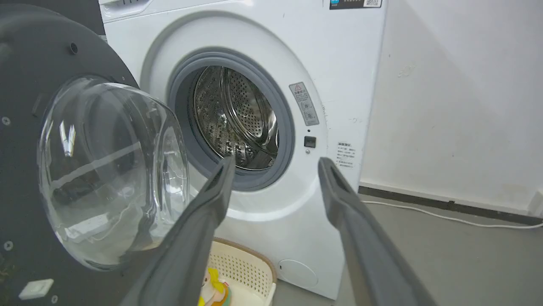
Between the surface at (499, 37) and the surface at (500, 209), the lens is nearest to the surface at (499, 37).
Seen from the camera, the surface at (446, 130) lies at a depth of 29 in.
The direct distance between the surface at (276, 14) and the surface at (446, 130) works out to 30 in.
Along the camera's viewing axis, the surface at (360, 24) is 11 in out.
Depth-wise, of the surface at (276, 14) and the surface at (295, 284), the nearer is the surface at (276, 14).
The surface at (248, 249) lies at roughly 23 in from the camera.
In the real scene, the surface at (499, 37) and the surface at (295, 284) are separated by 37 in, point to point.
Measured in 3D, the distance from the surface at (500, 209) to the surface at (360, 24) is 39 in.
